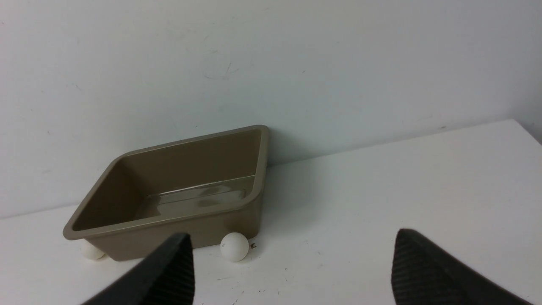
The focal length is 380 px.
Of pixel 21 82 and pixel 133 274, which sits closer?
pixel 133 274

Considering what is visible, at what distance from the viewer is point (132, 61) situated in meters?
0.641

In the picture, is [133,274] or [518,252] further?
[518,252]

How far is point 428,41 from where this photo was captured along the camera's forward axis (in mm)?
606

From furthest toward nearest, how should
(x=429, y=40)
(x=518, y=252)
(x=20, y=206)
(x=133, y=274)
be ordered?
(x=20, y=206)
(x=429, y=40)
(x=518, y=252)
(x=133, y=274)

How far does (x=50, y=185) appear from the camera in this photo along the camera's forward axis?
789mm

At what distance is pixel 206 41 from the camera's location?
2.029ft

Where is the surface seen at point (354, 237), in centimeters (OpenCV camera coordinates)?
(10.4, 10.8, 53.0)

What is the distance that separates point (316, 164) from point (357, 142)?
0.085 m

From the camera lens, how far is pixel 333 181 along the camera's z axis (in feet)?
2.131

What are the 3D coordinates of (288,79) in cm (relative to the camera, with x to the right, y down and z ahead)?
(1.6, -13.6, 64.9)

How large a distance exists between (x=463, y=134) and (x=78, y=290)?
673mm

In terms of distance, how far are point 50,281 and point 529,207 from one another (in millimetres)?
716

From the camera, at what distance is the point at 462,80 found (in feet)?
2.097

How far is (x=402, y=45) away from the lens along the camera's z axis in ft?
2.004

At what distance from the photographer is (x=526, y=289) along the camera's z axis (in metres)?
0.405

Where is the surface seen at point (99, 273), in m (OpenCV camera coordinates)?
(-0.285, 0.180, 0.611)

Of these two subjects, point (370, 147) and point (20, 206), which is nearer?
point (370, 147)

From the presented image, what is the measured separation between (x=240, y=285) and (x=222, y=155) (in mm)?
268

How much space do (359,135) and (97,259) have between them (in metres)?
0.497

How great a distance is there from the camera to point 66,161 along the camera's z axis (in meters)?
0.756

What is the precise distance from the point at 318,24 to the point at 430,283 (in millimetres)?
561

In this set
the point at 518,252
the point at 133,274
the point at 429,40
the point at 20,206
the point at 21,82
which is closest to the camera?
the point at 133,274
